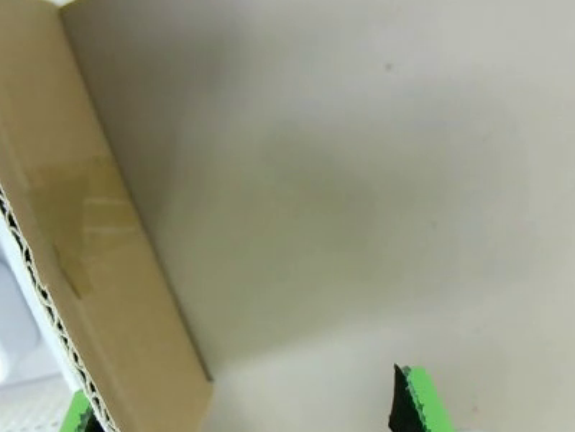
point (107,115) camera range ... 0.271 metres.
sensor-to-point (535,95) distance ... 0.251 metres.
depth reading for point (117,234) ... 0.236 metres.
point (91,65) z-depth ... 0.267 metres.
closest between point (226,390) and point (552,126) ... Point (552,126).
